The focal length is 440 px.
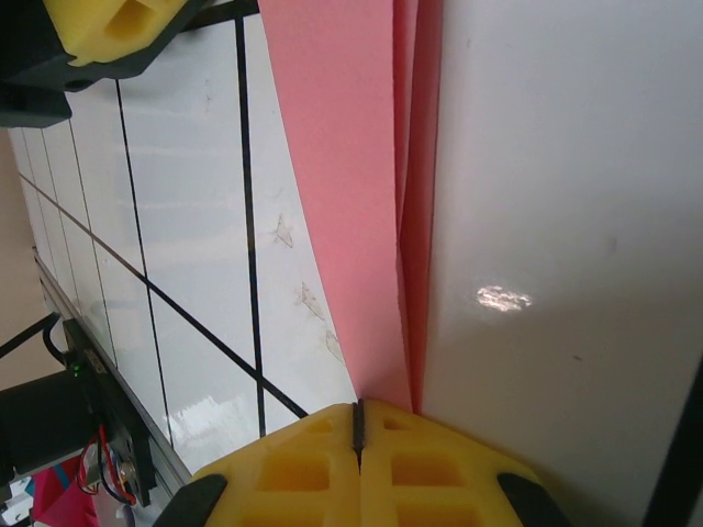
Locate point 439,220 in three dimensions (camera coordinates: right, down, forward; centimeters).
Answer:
(1.4, -0.8, 7.1)

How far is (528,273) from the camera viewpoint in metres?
0.061

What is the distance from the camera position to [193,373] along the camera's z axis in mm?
182

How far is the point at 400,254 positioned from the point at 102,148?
7.58 inches

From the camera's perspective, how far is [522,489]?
0.059m

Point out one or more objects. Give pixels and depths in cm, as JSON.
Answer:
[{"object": "paper", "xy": [352, 165], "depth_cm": 7.9}]

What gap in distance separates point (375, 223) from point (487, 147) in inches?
0.97

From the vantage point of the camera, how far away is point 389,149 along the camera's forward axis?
2.85 inches

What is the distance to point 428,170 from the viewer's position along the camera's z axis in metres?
0.069

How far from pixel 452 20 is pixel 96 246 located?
0.893ft

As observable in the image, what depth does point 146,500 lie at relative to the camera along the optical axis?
0.294 meters

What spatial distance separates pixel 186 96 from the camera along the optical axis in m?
0.129

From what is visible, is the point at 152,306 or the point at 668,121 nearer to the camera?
the point at 668,121

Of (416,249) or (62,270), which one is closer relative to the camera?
(416,249)

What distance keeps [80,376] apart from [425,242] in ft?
1.145

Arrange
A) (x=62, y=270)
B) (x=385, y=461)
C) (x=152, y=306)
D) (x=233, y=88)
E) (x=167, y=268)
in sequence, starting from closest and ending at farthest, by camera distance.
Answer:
1. (x=385, y=461)
2. (x=233, y=88)
3. (x=167, y=268)
4. (x=152, y=306)
5. (x=62, y=270)

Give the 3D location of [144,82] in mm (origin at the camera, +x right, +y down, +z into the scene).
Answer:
(-73, -65, 151)

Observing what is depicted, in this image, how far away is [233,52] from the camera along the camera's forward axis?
4.12 inches
